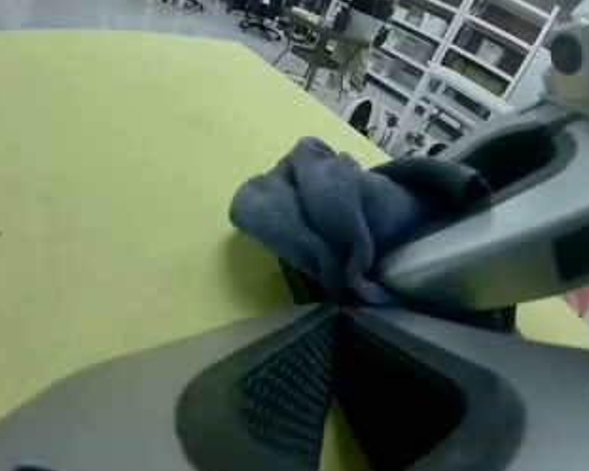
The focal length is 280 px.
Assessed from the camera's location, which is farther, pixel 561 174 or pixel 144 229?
pixel 144 229

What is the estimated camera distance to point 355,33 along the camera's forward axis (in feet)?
7.071

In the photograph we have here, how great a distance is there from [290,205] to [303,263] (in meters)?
0.022

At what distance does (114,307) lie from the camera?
110 mm

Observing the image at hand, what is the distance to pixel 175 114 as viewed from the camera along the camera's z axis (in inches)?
8.17

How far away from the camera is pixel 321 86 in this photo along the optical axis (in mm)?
2742

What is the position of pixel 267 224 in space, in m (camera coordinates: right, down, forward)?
(-0.010, -0.004, 0.106)

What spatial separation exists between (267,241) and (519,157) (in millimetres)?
113

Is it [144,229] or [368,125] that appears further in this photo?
[368,125]

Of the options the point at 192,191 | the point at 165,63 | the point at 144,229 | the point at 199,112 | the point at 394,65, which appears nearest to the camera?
the point at 144,229

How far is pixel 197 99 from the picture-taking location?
233 mm

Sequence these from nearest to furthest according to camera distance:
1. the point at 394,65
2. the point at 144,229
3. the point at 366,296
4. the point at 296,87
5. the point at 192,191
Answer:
the point at 366,296
the point at 144,229
the point at 192,191
the point at 296,87
the point at 394,65

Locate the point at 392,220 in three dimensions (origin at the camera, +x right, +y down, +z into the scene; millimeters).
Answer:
(33, -4, 94)

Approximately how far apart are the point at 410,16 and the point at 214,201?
4.404 m

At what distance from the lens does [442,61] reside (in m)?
2.937

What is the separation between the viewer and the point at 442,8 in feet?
8.862

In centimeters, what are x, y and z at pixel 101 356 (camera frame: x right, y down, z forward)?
(-7.0, 4.7, 9.7)

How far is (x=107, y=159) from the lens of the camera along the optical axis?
15.5cm

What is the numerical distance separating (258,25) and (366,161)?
4568mm

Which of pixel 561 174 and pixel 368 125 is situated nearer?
pixel 561 174

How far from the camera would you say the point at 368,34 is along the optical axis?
2.161m

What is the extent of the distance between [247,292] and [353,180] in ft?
0.246

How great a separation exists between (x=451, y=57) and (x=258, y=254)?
4.073 metres
